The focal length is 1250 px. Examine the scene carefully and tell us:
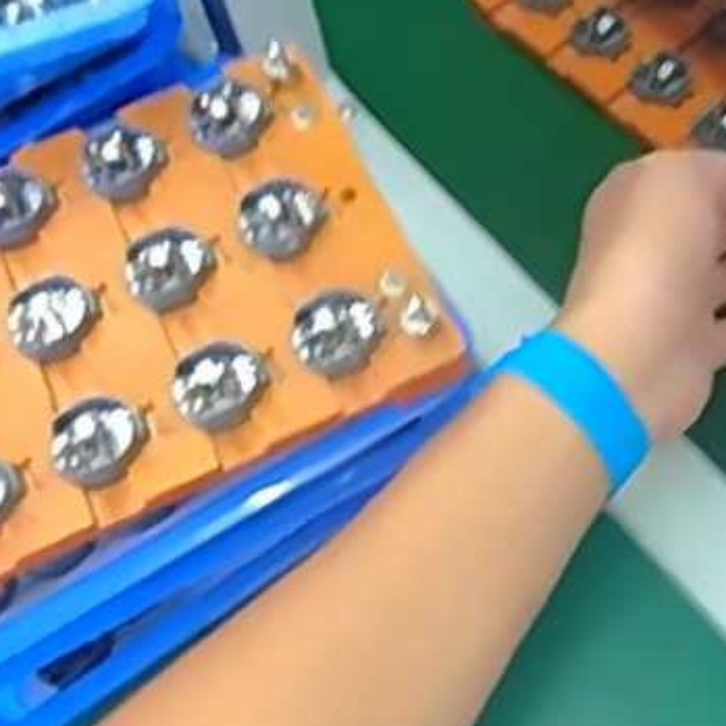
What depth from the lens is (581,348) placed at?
0.402 meters

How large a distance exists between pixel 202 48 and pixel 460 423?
0.208 m

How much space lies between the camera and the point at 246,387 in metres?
0.386

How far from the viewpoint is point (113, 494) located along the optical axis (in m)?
0.385

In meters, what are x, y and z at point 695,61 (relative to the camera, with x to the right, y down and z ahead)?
(0.152, -0.138, 0.562)

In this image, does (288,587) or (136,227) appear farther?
(136,227)

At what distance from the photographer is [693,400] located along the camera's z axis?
420mm

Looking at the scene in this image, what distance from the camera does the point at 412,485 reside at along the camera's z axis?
38.9cm

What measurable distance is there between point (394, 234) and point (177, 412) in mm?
92

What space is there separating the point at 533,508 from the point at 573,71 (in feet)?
0.878

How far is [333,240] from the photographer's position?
416mm

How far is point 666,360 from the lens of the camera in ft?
1.312

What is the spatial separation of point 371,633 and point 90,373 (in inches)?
4.85

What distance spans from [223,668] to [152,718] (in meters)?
0.024

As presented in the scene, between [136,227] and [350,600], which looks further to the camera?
[136,227]

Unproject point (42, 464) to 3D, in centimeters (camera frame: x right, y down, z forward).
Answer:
(-9.6, 3.1, 39.0)

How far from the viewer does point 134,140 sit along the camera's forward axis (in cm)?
44.3

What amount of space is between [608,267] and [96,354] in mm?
167

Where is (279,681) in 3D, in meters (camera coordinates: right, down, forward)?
(-0.024, 0.092, 0.361)

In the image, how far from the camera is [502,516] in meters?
0.379
